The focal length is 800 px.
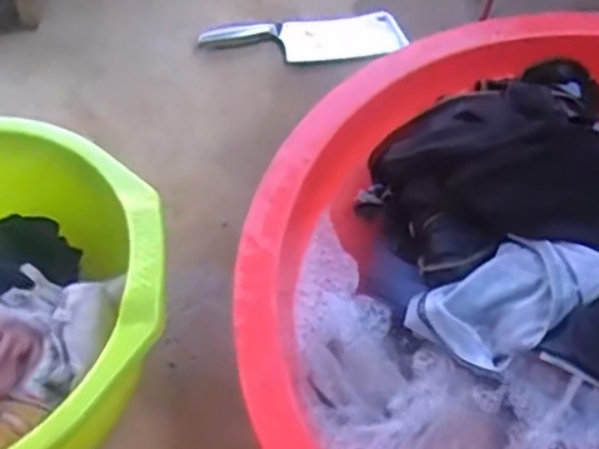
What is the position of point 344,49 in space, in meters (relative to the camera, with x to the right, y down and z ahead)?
(0.063, -0.245, 1.113)

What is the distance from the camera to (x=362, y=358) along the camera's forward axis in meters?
0.72

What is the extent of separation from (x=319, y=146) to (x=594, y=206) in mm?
267

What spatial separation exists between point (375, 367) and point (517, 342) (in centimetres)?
12.7

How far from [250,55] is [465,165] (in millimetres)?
477

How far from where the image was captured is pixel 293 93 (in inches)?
42.37

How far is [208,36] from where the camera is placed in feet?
3.63

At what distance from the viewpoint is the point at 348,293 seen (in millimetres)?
760

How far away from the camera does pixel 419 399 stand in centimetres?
69.5

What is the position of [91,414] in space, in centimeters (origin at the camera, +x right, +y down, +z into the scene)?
(-16.4, 15.0, 63.6)

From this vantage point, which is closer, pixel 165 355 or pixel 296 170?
pixel 296 170

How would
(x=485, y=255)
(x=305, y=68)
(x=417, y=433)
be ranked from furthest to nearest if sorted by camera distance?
1. (x=305, y=68)
2. (x=485, y=255)
3. (x=417, y=433)

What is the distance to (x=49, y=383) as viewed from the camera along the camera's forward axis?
754 millimetres

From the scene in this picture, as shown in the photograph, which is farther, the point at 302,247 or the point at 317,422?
the point at 302,247

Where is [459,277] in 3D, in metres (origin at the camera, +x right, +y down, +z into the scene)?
(0.149, 0.049, 0.739)

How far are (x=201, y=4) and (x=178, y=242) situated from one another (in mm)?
402

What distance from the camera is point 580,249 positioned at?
696 mm

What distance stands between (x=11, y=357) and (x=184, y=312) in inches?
9.13

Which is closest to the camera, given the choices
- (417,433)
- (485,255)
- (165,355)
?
(417,433)

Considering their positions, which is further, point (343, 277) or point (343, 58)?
point (343, 58)

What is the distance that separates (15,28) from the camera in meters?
1.14

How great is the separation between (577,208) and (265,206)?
11.40 inches

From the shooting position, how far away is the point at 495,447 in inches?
26.03
